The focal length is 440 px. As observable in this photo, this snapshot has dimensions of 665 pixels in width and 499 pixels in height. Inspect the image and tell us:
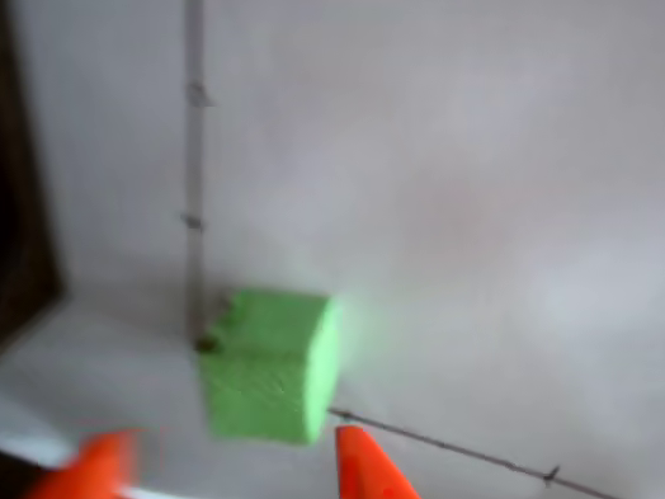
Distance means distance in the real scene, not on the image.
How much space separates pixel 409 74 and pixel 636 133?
4.1 centimetres

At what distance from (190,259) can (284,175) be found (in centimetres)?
4.2

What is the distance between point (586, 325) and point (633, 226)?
0.093 ft

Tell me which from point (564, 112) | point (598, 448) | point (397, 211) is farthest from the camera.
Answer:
point (598, 448)

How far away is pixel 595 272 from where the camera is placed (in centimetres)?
9.7

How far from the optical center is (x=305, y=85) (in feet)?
0.297

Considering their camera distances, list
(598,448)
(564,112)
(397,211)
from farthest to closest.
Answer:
(598,448)
(397,211)
(564,112)

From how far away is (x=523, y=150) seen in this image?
0.281 feet

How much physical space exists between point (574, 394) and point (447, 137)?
8.1 cm

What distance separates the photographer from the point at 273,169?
10.4 cm

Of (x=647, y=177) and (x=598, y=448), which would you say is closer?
(x=647, y=177)

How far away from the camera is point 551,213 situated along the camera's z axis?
3.59 inches

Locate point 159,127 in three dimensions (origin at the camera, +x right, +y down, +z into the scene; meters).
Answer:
(-0.041, -0.029, 0.104)

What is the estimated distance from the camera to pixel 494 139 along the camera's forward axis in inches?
3.39

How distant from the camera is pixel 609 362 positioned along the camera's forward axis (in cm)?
11.1

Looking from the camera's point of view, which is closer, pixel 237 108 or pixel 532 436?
pixel 237 108

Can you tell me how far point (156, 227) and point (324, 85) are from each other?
0.209ft

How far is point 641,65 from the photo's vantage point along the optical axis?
74 mm

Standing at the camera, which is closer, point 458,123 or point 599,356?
point 458,123

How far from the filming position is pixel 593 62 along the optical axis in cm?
7.5

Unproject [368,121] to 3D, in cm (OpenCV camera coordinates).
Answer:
(0.7, -2.6, 9.1)

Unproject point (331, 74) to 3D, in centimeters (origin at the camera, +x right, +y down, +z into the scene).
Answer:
(0.0, -3.5, 8.8)
